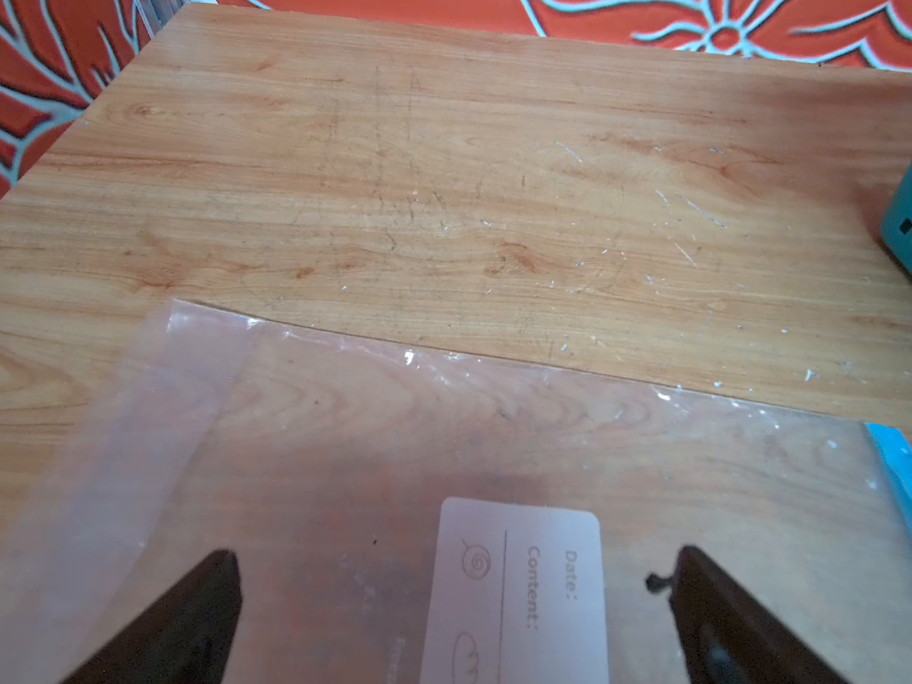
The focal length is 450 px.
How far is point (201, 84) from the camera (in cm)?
32.3
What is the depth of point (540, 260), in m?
0.24
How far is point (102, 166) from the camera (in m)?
0.27
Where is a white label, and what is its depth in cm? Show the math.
Location: (515, 667)
Edges: (429, 613), (604, 613)
Size in pixels = 604 - 429 = 175 px
Real size ≈ 6.0 cm
Depth = focal length * real size / size in pixels = 450 * 6.0 / 175 = 15.4 cm
